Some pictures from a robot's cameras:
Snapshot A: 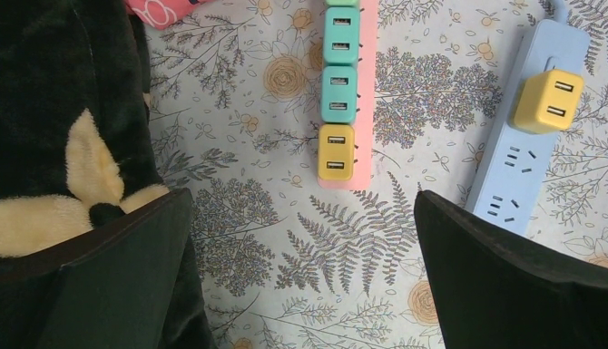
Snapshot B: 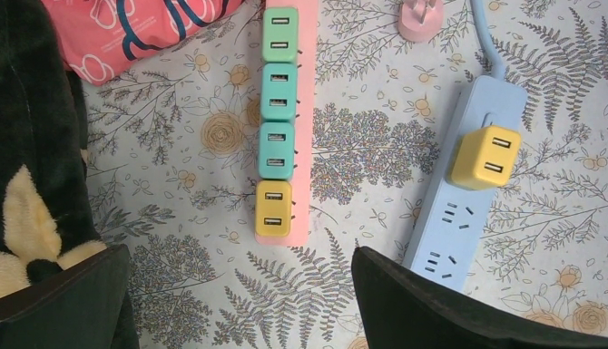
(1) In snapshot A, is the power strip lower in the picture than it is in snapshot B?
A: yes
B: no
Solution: B: no
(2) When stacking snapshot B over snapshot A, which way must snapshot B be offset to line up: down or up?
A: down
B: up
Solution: B: up
